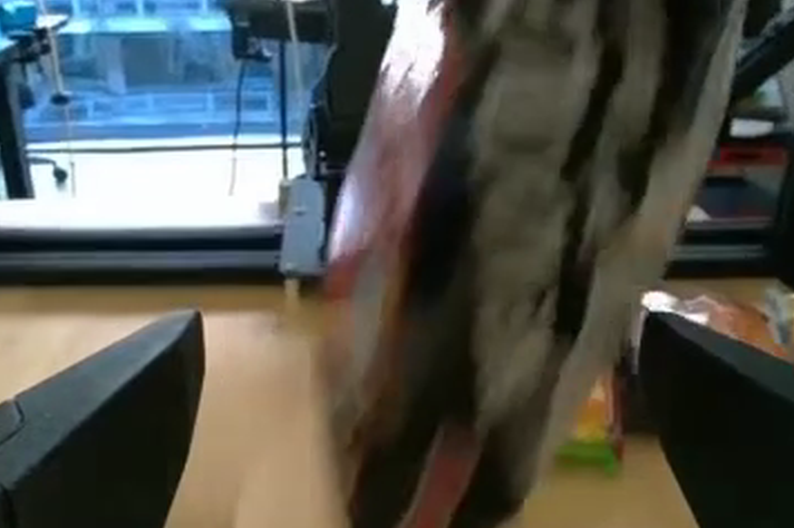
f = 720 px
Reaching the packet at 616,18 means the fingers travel 19 mm right, 48 mm up and 15 mm back.
